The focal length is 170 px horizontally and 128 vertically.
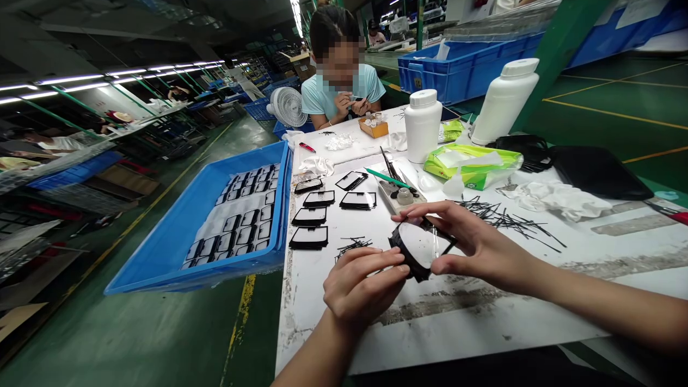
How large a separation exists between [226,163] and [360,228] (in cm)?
86.5

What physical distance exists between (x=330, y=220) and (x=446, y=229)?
242mm

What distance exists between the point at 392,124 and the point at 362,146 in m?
0.129

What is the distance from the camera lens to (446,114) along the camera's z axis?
66.8cm

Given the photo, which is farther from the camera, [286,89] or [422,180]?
[286,89]

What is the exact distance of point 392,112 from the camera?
53.0cm

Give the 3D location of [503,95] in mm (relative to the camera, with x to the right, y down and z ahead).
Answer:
(296, -239, 303)

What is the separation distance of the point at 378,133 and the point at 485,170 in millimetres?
379

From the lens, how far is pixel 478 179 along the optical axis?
0.310 meters

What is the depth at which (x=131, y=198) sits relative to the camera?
258.4 centimetres

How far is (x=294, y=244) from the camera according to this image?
1.189 ft

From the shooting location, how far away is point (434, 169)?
362 mm

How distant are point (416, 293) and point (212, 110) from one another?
20.124 feet

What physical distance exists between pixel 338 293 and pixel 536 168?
1.462 ft

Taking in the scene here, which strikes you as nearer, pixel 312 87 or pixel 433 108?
pixel 433 108

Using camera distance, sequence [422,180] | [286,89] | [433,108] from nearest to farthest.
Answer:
1. [433,108]
2. [422,180]
3. [286,89]

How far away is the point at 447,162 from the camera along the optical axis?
33.4 cm

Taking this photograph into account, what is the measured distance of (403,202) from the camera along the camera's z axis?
1.028 feet

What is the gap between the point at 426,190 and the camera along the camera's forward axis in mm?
360

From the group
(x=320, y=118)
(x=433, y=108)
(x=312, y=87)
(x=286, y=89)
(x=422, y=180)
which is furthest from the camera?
(x=286, y=89)

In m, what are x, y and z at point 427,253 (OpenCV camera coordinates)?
(0.136, 0.129, 0.274)

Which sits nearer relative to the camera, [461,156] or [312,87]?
[461,156]

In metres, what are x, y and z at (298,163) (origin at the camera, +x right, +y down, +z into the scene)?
(-0.159, -0.141, 0.614)
